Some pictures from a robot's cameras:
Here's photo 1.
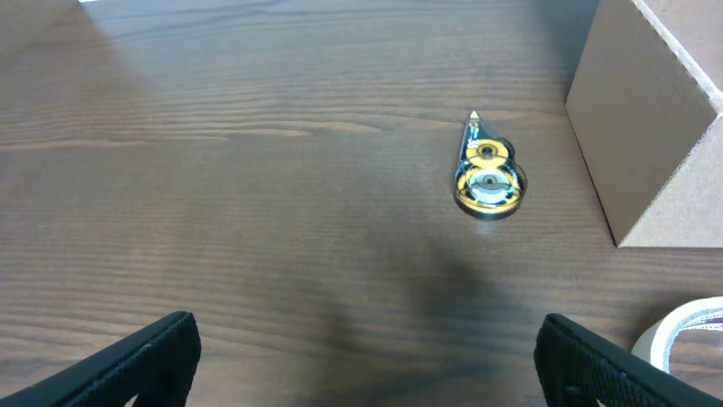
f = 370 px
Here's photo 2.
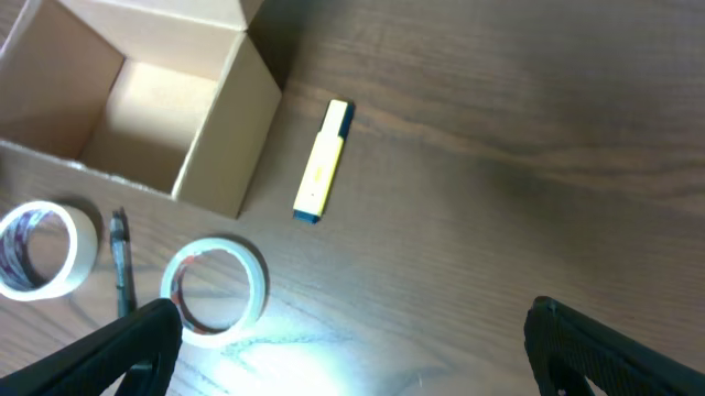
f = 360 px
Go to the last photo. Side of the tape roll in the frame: left.
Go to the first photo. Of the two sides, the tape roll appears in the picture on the right.
